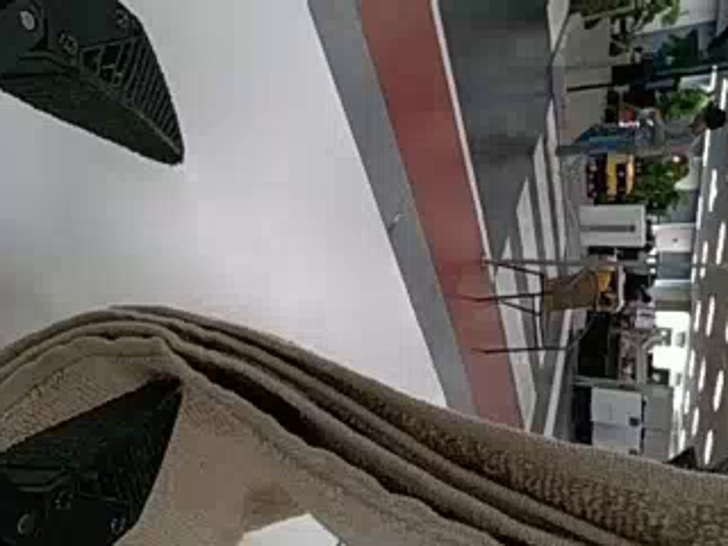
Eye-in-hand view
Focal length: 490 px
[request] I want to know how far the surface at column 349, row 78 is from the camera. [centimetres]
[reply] 190.9 centimetres
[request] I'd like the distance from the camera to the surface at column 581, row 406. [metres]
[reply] 7.993 metres
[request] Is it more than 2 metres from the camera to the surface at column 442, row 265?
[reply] Yep
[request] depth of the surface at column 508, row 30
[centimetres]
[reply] 413.1 centimetres
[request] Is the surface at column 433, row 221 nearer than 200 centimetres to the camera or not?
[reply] Nope
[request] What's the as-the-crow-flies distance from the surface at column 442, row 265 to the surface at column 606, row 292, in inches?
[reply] 246.3 inches
